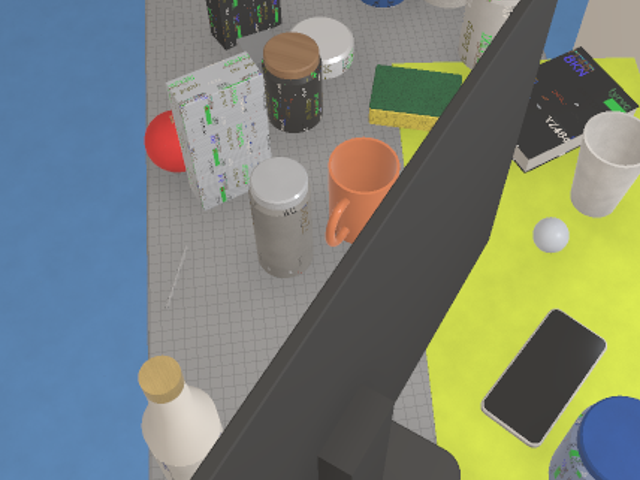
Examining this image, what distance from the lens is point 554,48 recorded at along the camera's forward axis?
2.338 meters

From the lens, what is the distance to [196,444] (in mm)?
677

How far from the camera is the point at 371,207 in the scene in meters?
0.878

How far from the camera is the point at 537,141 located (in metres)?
0.977

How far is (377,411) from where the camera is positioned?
0.544 m

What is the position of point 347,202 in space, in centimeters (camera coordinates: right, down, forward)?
(2.9, -3.9, 87.0)

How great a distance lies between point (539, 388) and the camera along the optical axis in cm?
83.6

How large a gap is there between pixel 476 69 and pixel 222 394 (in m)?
0.491

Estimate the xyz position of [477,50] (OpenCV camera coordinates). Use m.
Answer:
(0.198, -0.238, 1.035)

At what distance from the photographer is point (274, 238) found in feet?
2.776

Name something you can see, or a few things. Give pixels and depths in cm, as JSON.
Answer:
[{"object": "jar", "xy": [612, 462], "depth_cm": 68.6}, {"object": "box", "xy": [220, 127], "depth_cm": 86.8}]

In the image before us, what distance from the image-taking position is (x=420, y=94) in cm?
100.8
